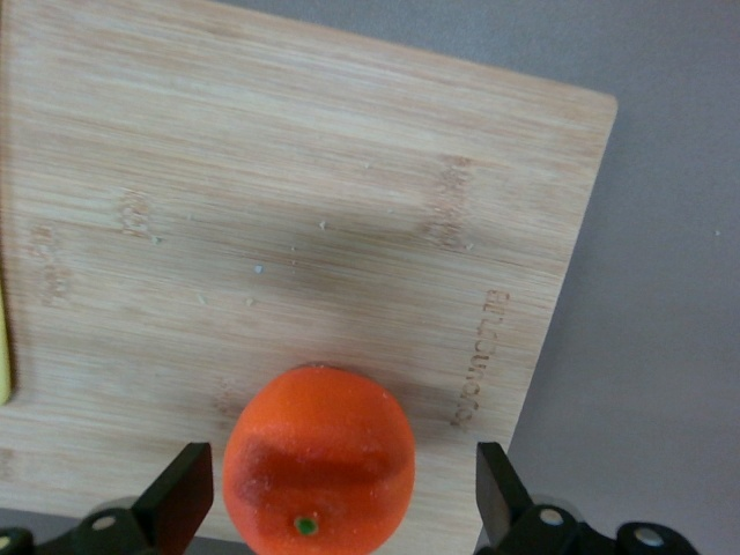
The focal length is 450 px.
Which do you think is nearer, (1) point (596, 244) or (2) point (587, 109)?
(2) point (587, 109)

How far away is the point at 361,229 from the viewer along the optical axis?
0.597 feet

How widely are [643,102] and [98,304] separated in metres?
0.242

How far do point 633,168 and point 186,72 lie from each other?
184 millimetres

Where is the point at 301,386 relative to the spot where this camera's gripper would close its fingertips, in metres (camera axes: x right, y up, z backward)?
(-0.017, 0.023, -0.006)

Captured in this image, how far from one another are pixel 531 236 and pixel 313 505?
131 mm

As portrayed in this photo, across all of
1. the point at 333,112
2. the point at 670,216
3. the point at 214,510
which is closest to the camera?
the point at 333,112

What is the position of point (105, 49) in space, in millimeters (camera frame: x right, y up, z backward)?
(-98, 86, -163)

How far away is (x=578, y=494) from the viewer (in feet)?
0.762

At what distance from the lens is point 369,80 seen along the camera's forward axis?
16.7cm

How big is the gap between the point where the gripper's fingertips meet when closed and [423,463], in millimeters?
63

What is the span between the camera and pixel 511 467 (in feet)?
0.426

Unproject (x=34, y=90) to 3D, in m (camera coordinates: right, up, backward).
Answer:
(-0.127, 0.072, -0.166)

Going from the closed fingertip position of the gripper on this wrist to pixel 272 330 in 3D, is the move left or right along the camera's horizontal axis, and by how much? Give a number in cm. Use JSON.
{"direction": "left", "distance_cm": 3.4}

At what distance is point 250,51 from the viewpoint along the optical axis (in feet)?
0.539

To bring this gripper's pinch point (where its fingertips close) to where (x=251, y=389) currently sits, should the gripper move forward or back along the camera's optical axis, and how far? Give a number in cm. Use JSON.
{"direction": "forward", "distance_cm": 3.7}

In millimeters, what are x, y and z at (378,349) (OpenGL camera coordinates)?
(2, -29, -196)

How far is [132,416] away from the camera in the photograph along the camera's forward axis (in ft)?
0.669

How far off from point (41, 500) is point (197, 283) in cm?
14.0

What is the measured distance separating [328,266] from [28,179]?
4.82 inches

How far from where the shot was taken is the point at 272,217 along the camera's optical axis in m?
0.180

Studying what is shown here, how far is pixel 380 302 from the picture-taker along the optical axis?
190mm

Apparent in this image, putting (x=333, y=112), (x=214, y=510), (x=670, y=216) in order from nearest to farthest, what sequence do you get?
(x=333, y=112) → (x=670, y=216) → (x=214, y=510)

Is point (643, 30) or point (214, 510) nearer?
point (643, 30)

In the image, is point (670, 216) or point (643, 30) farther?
point (670, 216)

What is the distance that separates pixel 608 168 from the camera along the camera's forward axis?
189 millimetres

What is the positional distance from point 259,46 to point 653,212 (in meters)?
0.176
